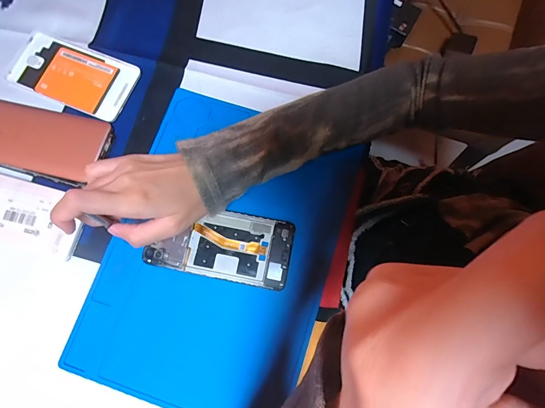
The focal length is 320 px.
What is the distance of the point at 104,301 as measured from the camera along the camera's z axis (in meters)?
0.334

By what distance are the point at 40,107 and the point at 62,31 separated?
10.9 cm

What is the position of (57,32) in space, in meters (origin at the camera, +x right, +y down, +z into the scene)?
(-0.270, -0.216, 0.407)

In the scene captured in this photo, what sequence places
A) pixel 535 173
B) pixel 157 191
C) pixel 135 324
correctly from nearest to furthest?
pixel 157 191, pixel 135 324, pixel 535 173

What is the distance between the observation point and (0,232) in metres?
0.343

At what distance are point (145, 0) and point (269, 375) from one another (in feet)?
1.542

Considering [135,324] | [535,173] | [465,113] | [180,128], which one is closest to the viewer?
[465,113]

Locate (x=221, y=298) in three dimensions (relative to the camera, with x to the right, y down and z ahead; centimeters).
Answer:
(-5.5, 10.4, 35.4)

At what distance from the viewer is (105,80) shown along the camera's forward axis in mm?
387

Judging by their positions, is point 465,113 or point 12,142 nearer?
point 465,113

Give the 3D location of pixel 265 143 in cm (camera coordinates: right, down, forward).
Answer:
(-0.6, -5.7, 30.2)

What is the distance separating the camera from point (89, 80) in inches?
15.25

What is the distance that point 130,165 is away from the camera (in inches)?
10.64

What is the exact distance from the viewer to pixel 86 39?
0.400 meters

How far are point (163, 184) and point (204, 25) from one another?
0.816 feet

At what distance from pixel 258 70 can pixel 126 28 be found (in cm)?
17.5

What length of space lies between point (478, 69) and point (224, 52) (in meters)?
0.273

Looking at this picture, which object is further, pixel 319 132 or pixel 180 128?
pixel 180 128

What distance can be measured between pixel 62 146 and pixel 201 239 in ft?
0.637

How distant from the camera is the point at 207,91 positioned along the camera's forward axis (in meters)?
0.387

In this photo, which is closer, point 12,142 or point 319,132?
point 319,132

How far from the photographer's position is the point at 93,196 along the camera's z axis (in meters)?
0.233

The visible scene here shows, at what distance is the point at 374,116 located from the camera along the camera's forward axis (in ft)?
1.056
